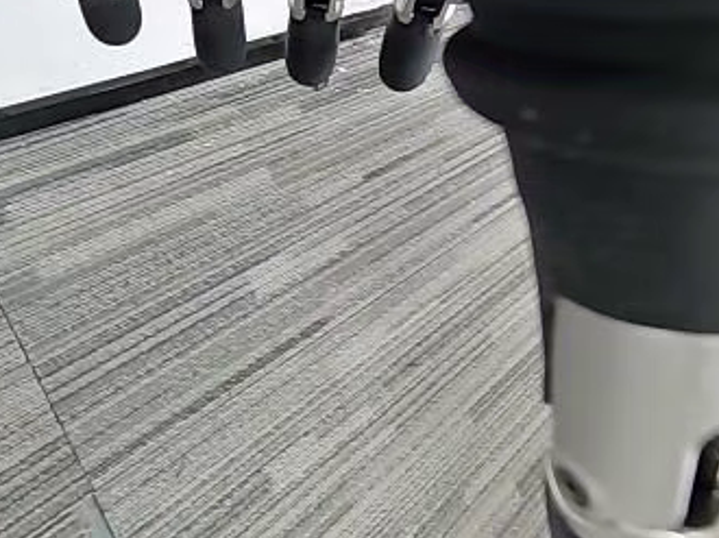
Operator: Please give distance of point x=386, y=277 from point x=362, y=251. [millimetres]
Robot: about 49 millimeters
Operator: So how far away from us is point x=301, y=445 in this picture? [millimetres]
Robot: about 765 millimeters
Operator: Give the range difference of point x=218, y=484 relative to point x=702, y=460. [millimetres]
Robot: about 612 millimeters
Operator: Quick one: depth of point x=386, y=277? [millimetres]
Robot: about 904 millimeters
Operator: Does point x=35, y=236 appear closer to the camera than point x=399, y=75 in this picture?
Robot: no
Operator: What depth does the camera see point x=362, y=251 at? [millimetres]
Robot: about 884 millimeters
